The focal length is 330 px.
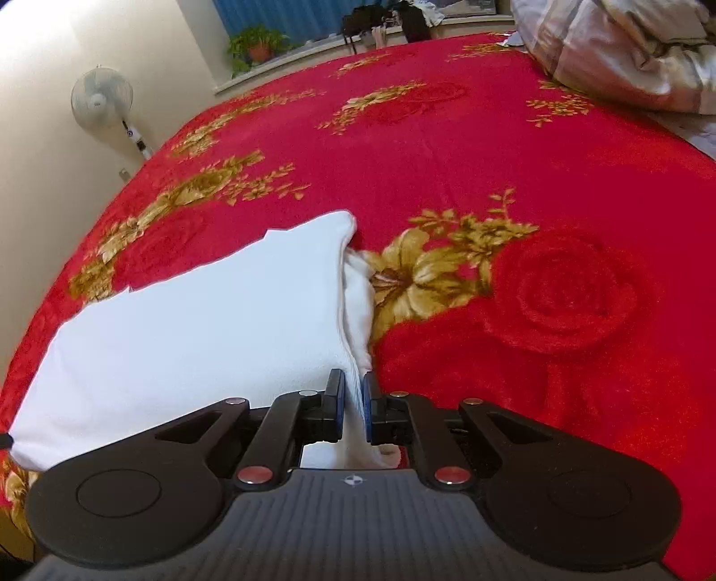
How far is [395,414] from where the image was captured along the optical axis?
9.6cm

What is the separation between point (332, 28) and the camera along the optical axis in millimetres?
1879

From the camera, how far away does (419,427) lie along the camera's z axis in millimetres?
78

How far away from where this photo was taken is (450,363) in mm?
228

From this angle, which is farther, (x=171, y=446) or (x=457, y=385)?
(x=457, y=385)

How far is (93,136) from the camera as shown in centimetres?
148.2

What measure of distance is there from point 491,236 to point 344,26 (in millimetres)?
2036

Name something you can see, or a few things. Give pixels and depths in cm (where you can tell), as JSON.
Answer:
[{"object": "crumpled plaid duvet", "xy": [627, 53]}, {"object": "standing fan", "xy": [102, 101], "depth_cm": 128.1}, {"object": "potted plant", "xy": [257, 45], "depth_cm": 172.7}]

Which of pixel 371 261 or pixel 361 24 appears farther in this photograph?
pixel 361 24

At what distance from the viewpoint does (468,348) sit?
0.231 m

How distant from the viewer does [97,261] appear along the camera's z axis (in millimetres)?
579

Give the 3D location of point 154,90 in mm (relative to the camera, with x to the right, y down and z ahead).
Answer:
(-1288, -1349, 1556)

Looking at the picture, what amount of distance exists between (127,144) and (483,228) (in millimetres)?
2392

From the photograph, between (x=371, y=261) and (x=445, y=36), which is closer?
(x=371, y=261)

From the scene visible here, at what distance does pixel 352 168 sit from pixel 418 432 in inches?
17.41

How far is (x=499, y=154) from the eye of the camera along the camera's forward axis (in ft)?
1.288

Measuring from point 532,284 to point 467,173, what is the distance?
7.64 inches

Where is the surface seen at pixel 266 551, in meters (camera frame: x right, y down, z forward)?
(-0.013, 0.037, 0.038)
